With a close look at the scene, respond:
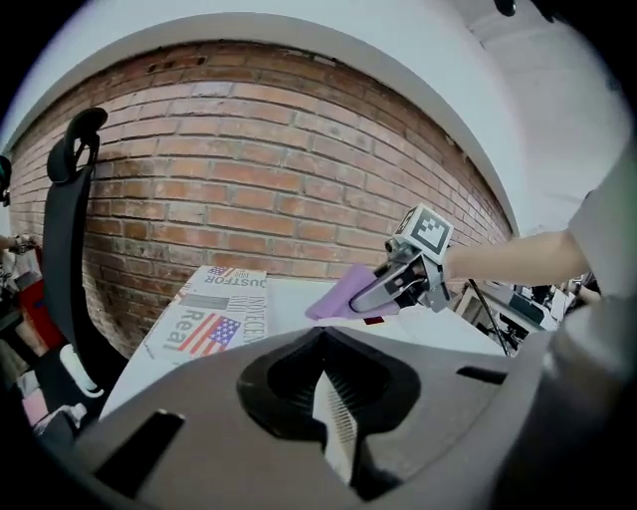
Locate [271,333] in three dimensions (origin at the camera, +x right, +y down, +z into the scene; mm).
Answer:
(-86, 140, 240)

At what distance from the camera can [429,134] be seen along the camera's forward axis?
430 millimetres

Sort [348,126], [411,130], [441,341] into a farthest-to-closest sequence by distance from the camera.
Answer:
[411,130], [348,126], [441,341]

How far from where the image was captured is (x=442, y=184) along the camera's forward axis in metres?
0.520

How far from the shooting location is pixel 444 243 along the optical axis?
177 millimetres

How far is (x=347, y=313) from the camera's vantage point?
22.1cm

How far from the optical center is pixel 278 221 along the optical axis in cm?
39.3

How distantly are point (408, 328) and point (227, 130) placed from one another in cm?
67.6

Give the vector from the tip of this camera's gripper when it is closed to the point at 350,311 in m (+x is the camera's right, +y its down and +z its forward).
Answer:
(0.040, 0.036, 0.113)

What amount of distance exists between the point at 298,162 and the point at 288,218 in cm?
15.2

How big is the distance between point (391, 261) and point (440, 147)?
64.8 centimetres

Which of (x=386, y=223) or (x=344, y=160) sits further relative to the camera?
(x=386, y=223)

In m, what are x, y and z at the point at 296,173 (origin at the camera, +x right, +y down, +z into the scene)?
(-0.063, -0.211, 0.367)

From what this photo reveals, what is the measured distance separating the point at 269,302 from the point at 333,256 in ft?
0.791

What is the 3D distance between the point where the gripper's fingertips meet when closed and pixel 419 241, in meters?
0.161

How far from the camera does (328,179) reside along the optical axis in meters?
0.395

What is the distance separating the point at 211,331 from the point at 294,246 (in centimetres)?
29.7

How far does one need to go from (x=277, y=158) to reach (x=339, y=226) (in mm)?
258

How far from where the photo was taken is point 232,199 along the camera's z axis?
0.342m

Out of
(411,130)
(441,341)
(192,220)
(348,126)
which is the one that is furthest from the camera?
(411,130)

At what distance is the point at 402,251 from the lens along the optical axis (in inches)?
8.51

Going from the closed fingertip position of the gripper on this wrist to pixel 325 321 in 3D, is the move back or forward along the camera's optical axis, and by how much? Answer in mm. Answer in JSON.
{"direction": "forward", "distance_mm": 99}

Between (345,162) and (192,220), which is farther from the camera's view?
(345,162)

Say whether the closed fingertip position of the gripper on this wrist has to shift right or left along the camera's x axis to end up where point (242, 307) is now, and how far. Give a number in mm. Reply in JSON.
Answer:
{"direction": "left", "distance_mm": 142}

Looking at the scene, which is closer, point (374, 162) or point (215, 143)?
point (215, 143)

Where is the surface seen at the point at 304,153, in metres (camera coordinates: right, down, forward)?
(-0.042, -0.265, 0.355)

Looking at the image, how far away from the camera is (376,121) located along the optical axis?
0.371m
